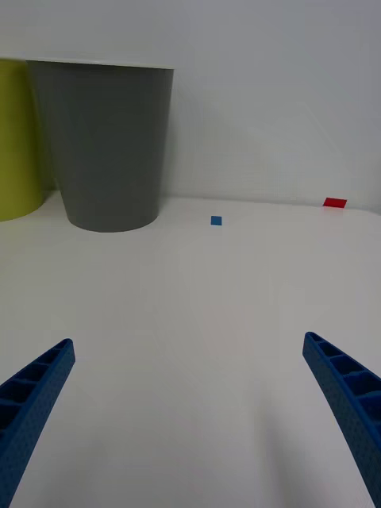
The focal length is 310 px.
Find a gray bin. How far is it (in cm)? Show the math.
Pixel: (106, 141)
Endpoints: (90, 230), (100, 65)
Size in pixels = √((100 − 90)² + (230 − 65)²) = 165 px
Physical size ≈ 22.4 cm
Distance from the camera = focal length × physical size / size in pixels = 310 × 22.4 / 165 = 42.1 cm
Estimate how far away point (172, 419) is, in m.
0.230
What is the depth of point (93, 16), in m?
0.484
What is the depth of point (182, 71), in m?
0.520
